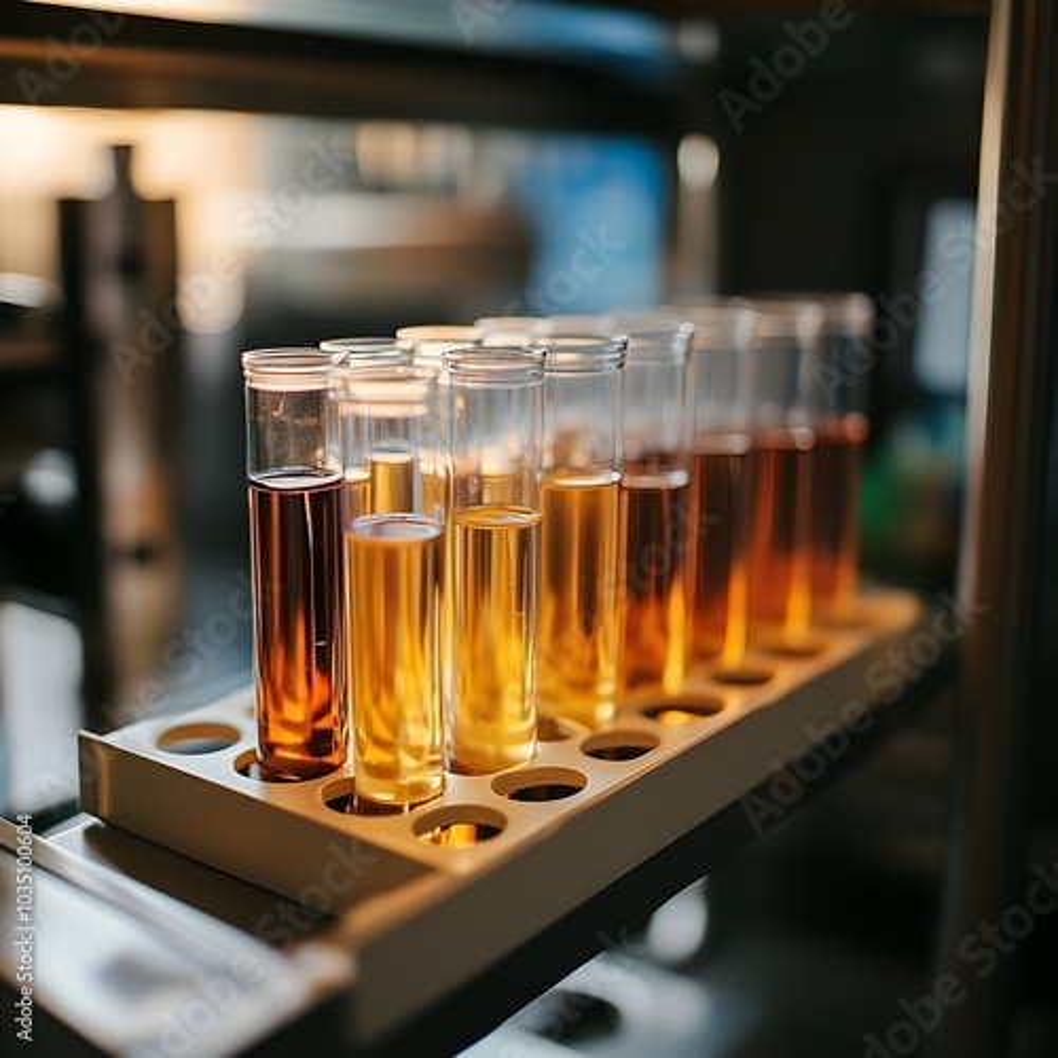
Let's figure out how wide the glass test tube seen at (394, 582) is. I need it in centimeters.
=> ~2.4 cm
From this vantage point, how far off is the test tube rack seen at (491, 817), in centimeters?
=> ~53.3 cm
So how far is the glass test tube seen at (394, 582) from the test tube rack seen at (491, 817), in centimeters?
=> ~6.7 cm
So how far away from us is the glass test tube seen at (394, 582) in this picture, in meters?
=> ~0.526 m
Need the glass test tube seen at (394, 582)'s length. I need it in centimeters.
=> ~11.5 cm
